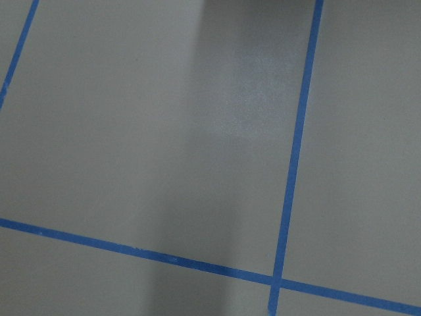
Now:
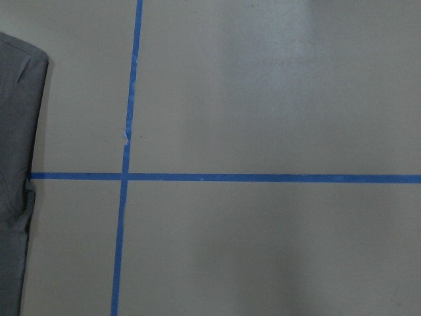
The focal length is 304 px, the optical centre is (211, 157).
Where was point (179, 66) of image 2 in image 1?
[47, 104]
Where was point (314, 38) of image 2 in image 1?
[185, 108]
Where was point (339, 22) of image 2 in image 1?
[212, 98]
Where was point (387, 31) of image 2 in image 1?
[254, 119]
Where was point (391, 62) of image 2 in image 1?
[250, 151]
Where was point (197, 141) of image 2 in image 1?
[45, 191]
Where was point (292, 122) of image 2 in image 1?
[143, 191]
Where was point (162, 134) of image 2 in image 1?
[11, 175]
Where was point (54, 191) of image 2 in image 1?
out of view
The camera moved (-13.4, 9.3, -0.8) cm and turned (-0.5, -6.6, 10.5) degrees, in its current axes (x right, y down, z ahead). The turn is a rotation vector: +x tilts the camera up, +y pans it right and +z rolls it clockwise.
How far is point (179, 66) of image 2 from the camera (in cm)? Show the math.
In image 1: (47, 104)
Lens distortion: small
With the camera's turn undone = (47, 104) rotated by (0.5, 6.6, -10.5) degrees = (83, 130)
Parallax in x = 83 - 179 = -96 px
Pixels from centre = 83 - 211 = -128 px
Depth = (focal length * move right - pixels from centre * move ahead) / parallax = (304 * (-13.4) - (-128) * (-0.8)) / (-96) = (-4073.6 - 102.4) / (-96) = -4176 / (-96) = 43.5 cm
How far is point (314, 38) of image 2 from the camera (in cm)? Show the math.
In image 1: (185, 108)
Lens distortion: small
With the camera's turn undone = (185, 108) rotated by (0.5, 6.6, -10.5) degrees = (211, 108)
Parallax in x = 211 - 314 = -103 px
Pixels from centre = 211 - 211 = 0 px
Depth = (focal length * move right - pixels from centre * move ahead) / parallax = (304 * (-13.4) - 0 * (-0.8)) / (-103) = (-4073.6 - 0) / (-103) = -4073.6 / (-103) = 39.5 cm
